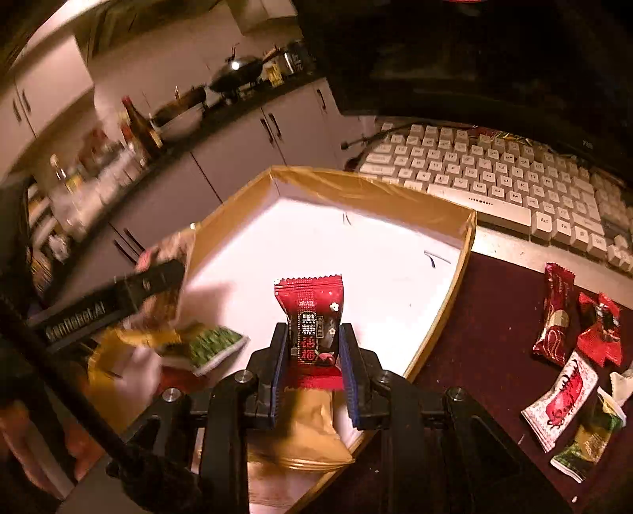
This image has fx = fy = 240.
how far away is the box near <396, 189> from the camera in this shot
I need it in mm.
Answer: Its depth is about 185 millimeters.
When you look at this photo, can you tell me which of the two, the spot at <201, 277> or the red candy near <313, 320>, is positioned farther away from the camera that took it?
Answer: It would be the spot at <201, 277>.
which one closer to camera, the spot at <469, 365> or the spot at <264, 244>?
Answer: The spot at <469, 365>, it seems.
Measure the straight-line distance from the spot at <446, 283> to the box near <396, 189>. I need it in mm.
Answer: That's roughly 85 millimeters.
